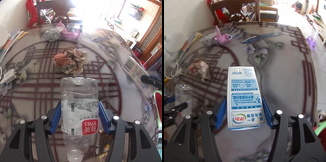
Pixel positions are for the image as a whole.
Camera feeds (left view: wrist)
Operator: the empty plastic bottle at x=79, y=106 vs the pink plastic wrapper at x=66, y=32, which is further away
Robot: It would be the pink plastic wrapper.
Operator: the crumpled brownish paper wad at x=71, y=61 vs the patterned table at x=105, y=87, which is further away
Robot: It would be the patterned table.
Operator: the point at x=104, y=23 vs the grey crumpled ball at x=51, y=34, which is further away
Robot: It would be the point at x=104, y=23.
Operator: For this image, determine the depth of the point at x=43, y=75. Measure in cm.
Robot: The camera is 19.5 cm from the point at x=43, y=75.
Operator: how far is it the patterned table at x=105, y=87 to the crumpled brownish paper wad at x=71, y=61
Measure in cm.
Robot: Roughly 11.9 cm in a straight line.
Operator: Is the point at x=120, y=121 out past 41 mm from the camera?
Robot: yes
